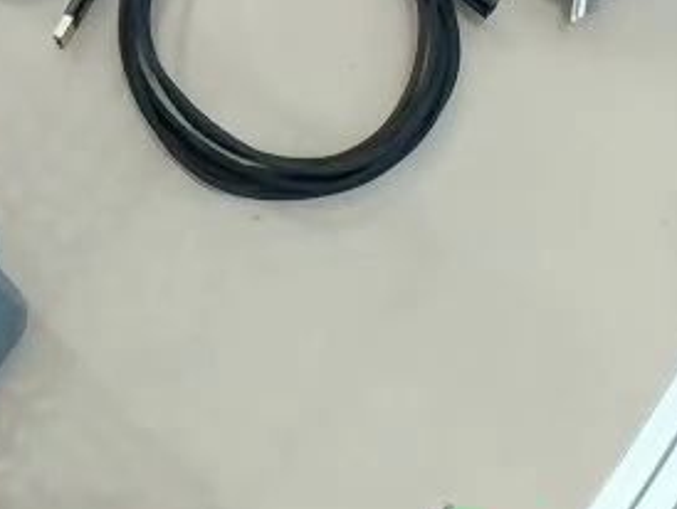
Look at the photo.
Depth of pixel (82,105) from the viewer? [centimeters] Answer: 40.5 cm
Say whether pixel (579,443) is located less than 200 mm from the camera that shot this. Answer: No
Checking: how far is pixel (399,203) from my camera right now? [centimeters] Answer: 42.1 cm
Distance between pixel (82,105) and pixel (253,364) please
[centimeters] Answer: 14.5 cm
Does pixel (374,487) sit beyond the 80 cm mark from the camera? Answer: No
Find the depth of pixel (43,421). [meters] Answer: 0.378 m
